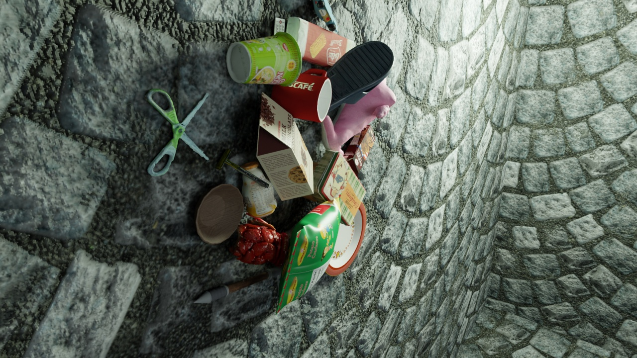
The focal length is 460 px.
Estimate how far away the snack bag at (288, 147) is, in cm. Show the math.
Endpoints: (262, 93), (308, 195)
True size ≈ 22.1 cm
Size in pixels = √((308 − 262)² + (195 − 93)²) = 112 px
Distance = focal length × true size / size in pixels = 460 × 22.1 / 112 = 90.8 cm
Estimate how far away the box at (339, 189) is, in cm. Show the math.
Endpoints: (314, 164), (363, 200)
True size ≈ 14.9 cm
Size in pixels = √((363 − 314)² + (200 − 164)²) = 61 px
Distance = focal length × true size / size in pixels = 460 × 14.9 / 61 = 112.4 cm
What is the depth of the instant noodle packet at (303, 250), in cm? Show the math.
Endpoints: (334, 201), (276, 313)
True size ≈ 27.3 cm
Size in pixels = √((334 − 276)² + (313 − 201)²) = 126 px
Distance = focal length × true size / size in pixels = 460 × 27.3 / 126 = 99.7 cm
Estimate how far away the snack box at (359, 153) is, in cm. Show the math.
Endpoints: (370, 125), (350, 166)
True size ≈ 11.9 cm
Size in pixels = √((370 − 350)² + (166 − 125)²) = 46 px
Distance = focal length × true size / size in pixels = 460 × 11.9 / 46 = 119.0 cm
